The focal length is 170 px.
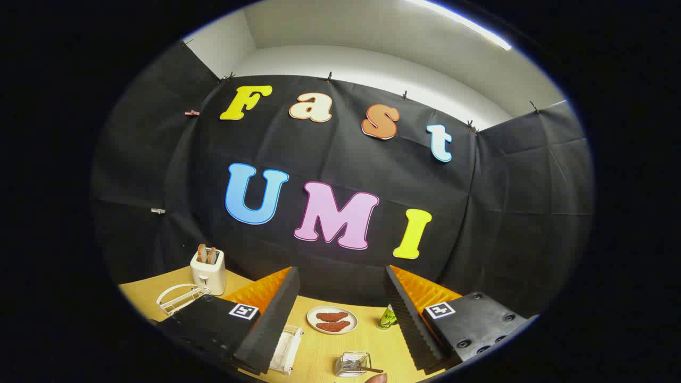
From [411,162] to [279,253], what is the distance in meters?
0.84

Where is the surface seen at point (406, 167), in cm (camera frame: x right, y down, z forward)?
(31.5, -18.3, 84.4)

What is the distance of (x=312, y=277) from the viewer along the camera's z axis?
2.484 ft

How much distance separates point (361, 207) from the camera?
2.649ft

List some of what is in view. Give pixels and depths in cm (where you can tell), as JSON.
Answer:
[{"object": "basket", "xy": [353, 364]}, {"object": "plate", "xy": [332, 319], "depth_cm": 51.4}]

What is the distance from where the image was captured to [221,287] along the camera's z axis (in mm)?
451

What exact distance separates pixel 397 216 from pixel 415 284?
75.9 cm

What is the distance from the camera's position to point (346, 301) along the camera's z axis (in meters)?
0.77

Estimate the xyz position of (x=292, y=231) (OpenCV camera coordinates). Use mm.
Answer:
(-241, 172, 763)

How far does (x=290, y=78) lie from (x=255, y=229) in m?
1.04

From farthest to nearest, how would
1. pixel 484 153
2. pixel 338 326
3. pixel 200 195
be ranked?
pixel 484 153 > pixel 200 195 > pixel 338 326

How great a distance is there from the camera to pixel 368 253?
801 millimetres

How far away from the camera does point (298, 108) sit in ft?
2.64

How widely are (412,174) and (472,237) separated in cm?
57.9

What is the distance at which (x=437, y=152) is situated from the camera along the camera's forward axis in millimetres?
862

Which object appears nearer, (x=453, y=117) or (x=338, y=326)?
(x=338, y=326)

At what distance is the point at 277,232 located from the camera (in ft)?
2.47
